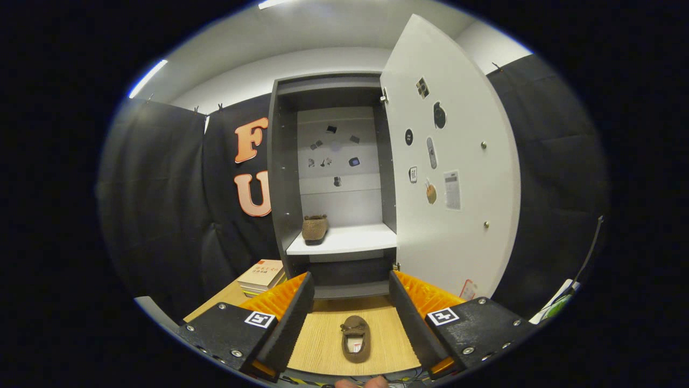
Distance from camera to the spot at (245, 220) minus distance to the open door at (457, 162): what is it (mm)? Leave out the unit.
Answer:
675
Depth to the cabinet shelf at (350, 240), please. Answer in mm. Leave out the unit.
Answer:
531
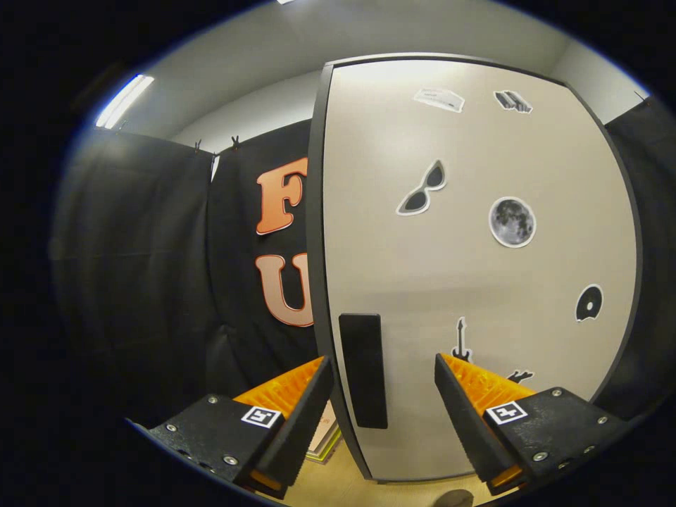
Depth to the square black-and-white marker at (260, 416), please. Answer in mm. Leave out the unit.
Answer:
65
